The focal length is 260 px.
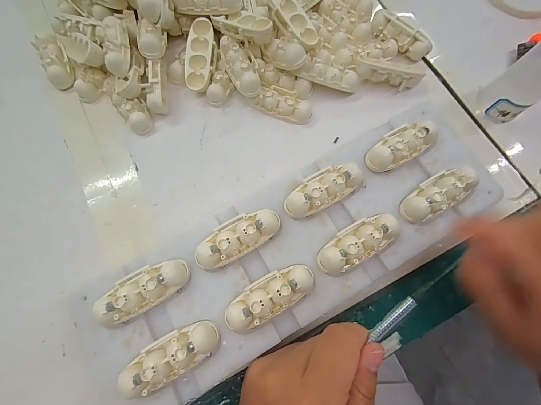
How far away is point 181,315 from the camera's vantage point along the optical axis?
18.1 cm

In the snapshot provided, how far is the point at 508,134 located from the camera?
241 mm

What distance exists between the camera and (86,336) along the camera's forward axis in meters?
0.177

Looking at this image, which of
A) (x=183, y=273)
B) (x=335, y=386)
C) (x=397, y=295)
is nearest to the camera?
(x=335, y=386)

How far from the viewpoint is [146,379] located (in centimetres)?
15.8

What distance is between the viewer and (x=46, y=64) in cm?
23.8

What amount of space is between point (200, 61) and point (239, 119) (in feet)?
0.199

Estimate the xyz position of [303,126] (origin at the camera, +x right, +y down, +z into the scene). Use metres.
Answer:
(0.031, -0.070, 0.246)

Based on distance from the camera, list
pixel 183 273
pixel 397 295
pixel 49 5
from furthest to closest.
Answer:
pixel 49 5 → pixel 397 295 → pixel 183 273

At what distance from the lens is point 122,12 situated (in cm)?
24.4

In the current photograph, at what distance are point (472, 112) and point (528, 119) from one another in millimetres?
49

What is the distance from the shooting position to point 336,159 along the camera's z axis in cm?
21.2

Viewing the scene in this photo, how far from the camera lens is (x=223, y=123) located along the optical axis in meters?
0.244

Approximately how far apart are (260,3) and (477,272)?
0.272m

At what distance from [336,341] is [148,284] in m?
0.120

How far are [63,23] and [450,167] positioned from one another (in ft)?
1.178

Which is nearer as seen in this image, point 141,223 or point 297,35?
point 141,223

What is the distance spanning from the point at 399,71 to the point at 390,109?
0.033 meters

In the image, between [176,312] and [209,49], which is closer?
[176,312]

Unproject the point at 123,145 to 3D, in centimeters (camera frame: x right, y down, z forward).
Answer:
(-13.1, -5.1, 23.6)

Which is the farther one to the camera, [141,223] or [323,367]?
[141,223]

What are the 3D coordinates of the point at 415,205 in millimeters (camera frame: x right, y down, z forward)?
(105, 3, 192)

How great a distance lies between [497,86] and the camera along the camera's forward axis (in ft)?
0.777
